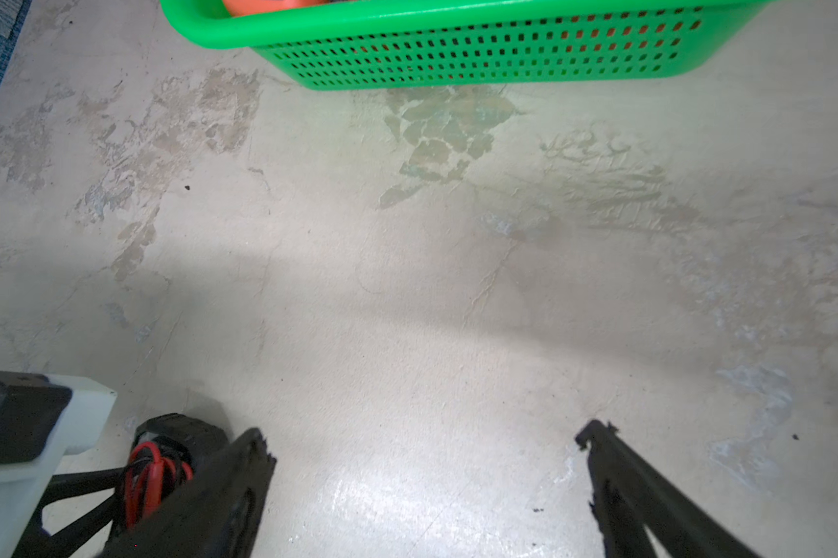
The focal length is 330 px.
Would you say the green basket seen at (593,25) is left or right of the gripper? Right
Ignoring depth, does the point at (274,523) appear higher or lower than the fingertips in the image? Lower
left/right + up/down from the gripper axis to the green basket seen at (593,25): 82 millimeters to the right / 113 millimeters up
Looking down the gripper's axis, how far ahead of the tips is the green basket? About 135 millimeters
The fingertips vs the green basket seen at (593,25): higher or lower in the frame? Lower
